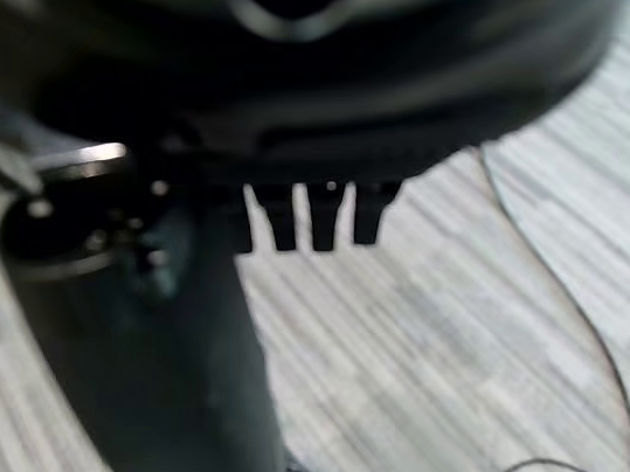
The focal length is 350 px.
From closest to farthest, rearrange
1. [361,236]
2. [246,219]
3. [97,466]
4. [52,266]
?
[52,266], [246,219], [361,236], [97,466]

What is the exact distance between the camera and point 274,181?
0.232ft

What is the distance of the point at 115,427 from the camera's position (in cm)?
6.9

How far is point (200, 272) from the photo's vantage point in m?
0.066

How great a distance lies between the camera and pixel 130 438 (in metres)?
0.074

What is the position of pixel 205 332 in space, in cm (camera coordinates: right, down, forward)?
(-2.1, 1.9, 6.7)

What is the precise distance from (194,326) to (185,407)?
2.3 centimetres

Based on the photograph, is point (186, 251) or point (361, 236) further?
point (361, 236)

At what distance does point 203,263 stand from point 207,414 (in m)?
0.043

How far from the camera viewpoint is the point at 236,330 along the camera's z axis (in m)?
0.076

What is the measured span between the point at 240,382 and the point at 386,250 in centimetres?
55.7

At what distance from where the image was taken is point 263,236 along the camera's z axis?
0.653 meters

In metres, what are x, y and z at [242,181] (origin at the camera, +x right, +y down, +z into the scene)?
(-0.015, -0.011, 0.070)

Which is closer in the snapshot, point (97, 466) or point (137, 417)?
point (137, 417)

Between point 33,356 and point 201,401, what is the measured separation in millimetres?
724

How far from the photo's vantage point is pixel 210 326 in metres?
0.068

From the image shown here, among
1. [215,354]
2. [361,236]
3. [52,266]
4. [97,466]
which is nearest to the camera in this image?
[52,266]

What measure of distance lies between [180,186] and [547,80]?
0.068 meters

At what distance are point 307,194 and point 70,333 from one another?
81 mm

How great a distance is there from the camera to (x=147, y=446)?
0.086m

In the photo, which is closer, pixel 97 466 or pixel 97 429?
pixel 97 429

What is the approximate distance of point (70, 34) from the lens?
0.135 feet

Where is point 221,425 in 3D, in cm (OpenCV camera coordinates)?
(-2.7, 5.5, 9.9)
